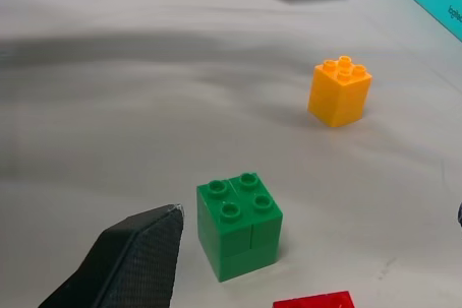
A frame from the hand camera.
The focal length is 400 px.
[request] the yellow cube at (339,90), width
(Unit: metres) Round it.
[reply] About 0.04 m across.
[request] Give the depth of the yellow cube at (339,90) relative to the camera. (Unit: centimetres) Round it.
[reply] It's about 26 cm away.
